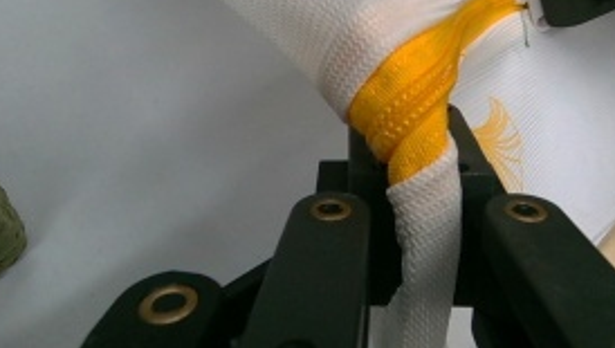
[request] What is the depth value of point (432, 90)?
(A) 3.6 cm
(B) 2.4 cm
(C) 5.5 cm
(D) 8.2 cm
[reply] D
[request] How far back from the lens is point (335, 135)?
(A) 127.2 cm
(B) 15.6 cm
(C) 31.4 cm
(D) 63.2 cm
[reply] B
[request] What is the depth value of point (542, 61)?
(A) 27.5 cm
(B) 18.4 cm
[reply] B
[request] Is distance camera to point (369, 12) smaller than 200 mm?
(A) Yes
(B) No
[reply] A
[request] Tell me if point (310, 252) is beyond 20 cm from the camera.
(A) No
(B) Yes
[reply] A
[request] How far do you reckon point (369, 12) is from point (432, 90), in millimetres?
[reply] 17 mm.
